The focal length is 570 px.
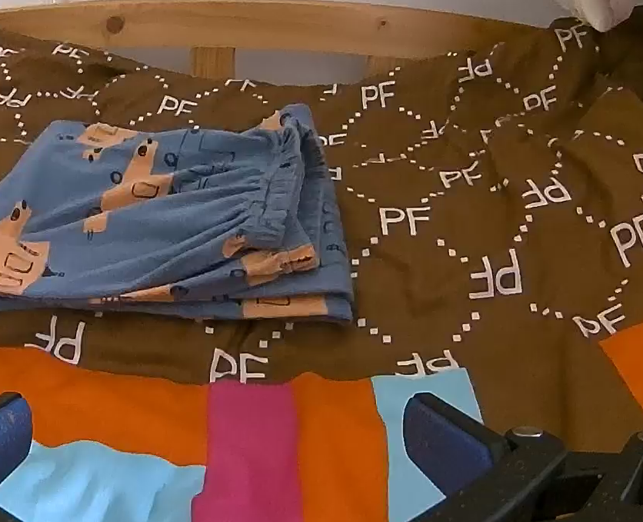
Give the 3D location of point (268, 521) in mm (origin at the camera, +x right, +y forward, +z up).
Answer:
(-15, 177, -87)

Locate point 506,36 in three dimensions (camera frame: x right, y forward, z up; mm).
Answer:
(207, 564, 237)

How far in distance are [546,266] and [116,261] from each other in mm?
241

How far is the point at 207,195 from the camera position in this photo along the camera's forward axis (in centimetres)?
31.7

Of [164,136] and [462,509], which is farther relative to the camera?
[164,136]

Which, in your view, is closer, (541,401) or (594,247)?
(541,401)

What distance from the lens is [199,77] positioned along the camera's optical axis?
547mm

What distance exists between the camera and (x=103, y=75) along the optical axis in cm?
52.3

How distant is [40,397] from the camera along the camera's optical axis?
0.791 ft

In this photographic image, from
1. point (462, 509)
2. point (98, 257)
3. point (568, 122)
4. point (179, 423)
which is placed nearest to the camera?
point (462, 509)

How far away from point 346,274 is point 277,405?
89mm

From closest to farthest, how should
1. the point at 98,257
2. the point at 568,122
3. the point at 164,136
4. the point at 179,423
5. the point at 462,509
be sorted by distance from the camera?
the point at 462,509 → the point at 179,423 → the point at 98,257 → the point at 164,136 → the point at 568,122

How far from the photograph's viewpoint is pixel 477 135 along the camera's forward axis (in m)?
0.44

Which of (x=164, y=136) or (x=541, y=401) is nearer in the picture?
(x=541, y=401)

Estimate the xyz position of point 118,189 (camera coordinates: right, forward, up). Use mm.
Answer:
(-122, 330, 44)

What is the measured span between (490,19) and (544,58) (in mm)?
131

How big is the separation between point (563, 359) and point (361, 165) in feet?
0.70

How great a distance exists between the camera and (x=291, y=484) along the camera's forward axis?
0.646 ft

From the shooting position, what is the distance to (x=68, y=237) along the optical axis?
30.6 cm

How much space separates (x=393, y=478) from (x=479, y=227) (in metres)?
0.18

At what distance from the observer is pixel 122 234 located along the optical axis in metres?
0.30

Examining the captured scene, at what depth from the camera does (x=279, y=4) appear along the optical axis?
0.55 meters

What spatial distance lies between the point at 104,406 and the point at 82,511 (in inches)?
2.89
